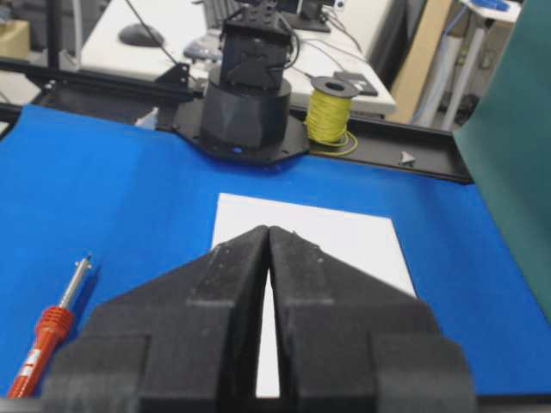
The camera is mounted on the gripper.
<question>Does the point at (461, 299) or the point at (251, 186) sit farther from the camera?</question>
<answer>the point at (251, 186)</answer>
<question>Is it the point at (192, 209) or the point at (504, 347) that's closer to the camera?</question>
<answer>the point at (504, 347)</answer>
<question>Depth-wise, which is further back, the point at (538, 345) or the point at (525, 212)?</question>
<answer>the point at (525, 212)</answer>
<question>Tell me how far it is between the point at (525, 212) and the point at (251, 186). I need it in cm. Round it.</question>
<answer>~31 centimetres</answer>
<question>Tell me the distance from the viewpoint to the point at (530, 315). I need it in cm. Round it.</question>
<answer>~55 centimetres</answer>
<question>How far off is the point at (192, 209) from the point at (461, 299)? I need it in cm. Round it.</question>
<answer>~29 centimetres</answer>
